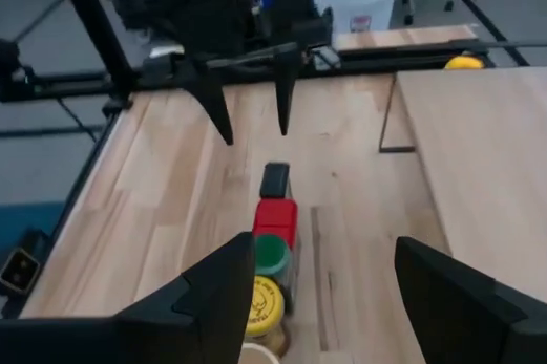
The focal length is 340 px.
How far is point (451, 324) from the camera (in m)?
0.075
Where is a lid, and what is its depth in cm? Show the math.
Pixel: (267, 309)
Edges: (262, 335), (271, 280)
Apparent span = √((271 − 262)² + (335 − 280)²) = 56 px
Actual span ≈ 4.6 cm
Distance from the camera = focal length × actual span / apparent span = 340 × 4.6 / 56 = 27.9 cm
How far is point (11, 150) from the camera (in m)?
1.816
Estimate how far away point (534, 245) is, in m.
0.264
